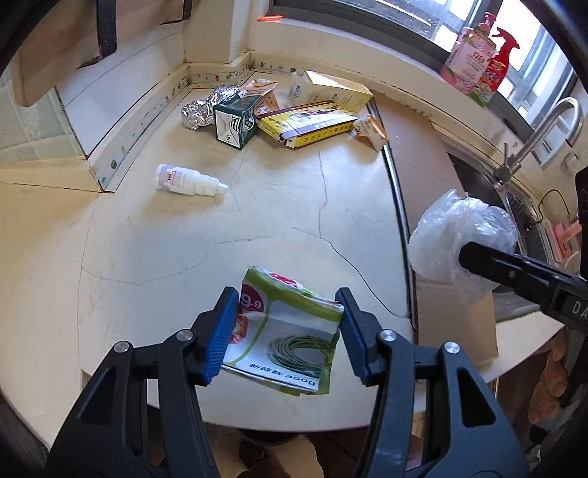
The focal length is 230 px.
distance point (238, 221) and point (256, 201)
(Unit: cm)
Answer:
around 2.9 cm
Give the depth of point (340, 401) relative to the camera. (Unit: cm)
Answer:
around 14.0 cm
What distance separates point (256, 201) from the camera? (Unit: cm)
Answer:
around 22.0 cm
Please tell me the depth of point (238, 221) as seen from the camera. (Unit: cm)
Answer:
around 20.5 cm
How far off is point (125, 130) from point (340, 401)? (Unit: cm)
Answer:
around 35.4 cm
Tell me which of point (122, 160) and point (343, 296) sits nearer to the lens.
Answer:
point (343, 296)
